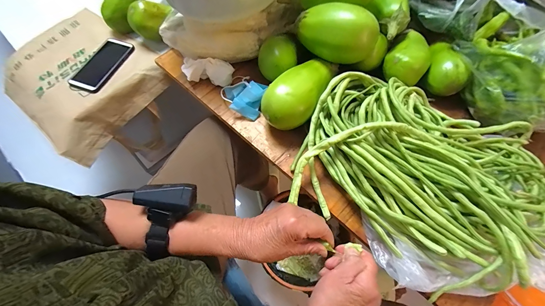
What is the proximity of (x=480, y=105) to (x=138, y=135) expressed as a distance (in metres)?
0.78

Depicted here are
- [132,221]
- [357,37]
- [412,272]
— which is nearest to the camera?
[132,221]

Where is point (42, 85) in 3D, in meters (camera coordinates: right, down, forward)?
(-0.526, -0.155, 0.537)

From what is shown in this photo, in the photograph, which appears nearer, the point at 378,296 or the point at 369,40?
the point at 378,296

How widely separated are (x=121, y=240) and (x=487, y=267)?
47.2 centimetres

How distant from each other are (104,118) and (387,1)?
64.7 centimetres

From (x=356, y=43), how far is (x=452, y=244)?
346 millimetres

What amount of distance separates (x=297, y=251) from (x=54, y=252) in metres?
0.24

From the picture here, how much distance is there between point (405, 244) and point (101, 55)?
0.75m

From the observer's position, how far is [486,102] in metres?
0.43

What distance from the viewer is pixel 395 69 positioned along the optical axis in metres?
0.45

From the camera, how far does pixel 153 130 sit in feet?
2.18

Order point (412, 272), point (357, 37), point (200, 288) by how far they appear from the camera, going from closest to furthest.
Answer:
point (200, 288) < point (412, 272) < point (357, 37)

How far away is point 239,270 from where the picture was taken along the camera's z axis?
501 millimetres

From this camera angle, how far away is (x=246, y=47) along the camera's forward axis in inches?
19.60

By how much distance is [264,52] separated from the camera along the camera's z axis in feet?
1.50

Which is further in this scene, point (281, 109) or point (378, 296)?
point (281, 109)

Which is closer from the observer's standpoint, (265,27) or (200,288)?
(200,288)

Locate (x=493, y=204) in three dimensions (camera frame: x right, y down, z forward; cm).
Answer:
(29.5, 6.9, 31.4)

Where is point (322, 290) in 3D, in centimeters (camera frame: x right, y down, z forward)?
(5.6, 15.7, 26.8)

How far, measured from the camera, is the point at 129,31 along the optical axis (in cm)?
62.4

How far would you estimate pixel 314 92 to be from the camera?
15.69 inches

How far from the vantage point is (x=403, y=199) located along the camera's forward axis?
1.141 feet
